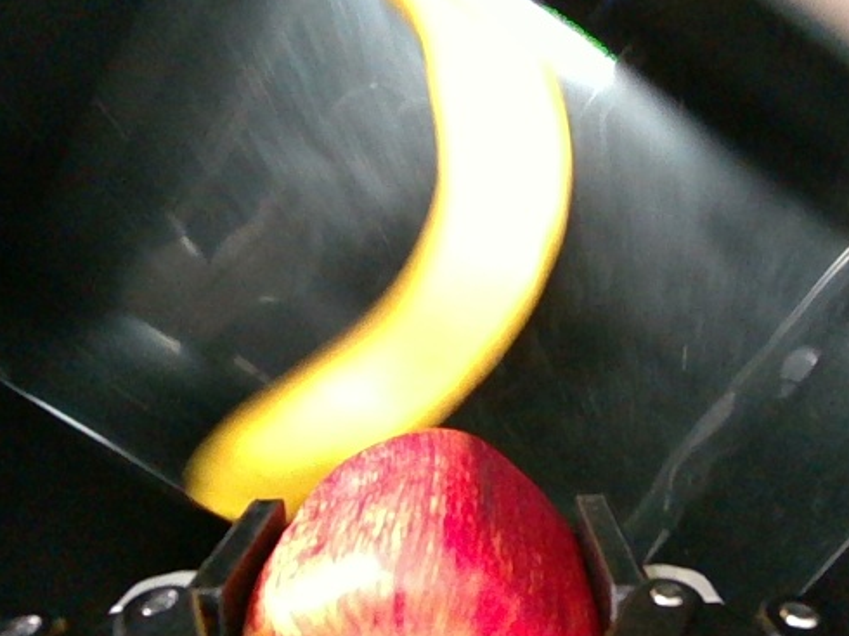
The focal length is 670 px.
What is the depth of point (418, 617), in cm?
10.6
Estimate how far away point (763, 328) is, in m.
0.229
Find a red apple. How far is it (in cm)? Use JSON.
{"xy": [420, 565], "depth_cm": 11.0}
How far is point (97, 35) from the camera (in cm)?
20.1
